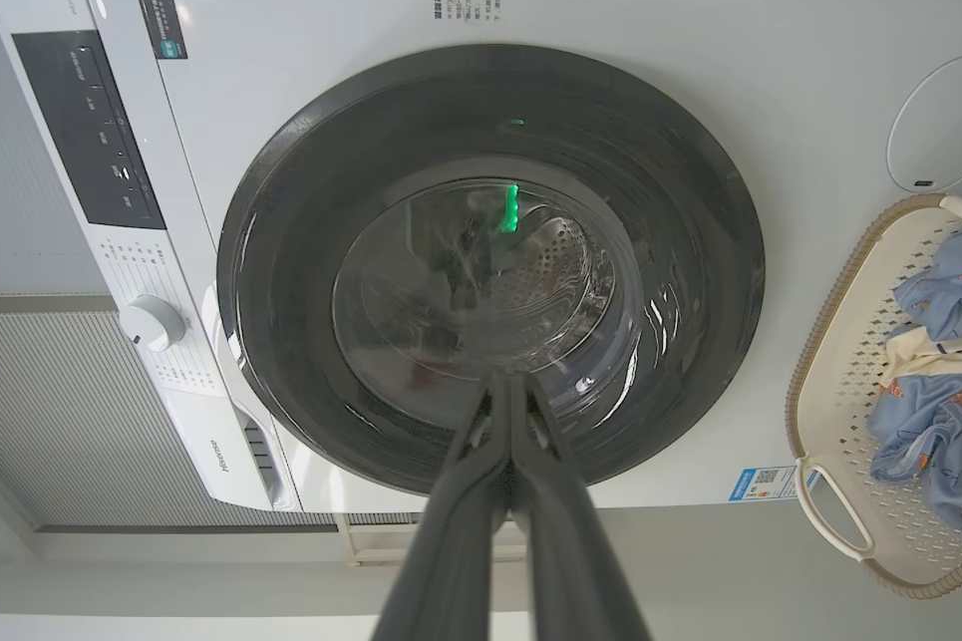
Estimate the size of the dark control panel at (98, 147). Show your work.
Real size ≈ 14.6 cm
Edges: (53, 32), (130, 227)
Size in the image = sqrt((130 - 53)^2 + (227 - 32)^2) = 210 px
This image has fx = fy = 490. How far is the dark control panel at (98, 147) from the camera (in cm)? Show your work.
Depth = focal length * real size / size in the image = 490 * 14.6 / 210 = 34.1 cm
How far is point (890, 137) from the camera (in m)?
0.39
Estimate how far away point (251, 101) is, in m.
0.35
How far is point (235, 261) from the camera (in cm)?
38.1
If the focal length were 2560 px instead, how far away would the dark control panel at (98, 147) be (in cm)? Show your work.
Depth = focal length * real size / size in the image = 2560 * 14.6 / 210 = 178.0 cm
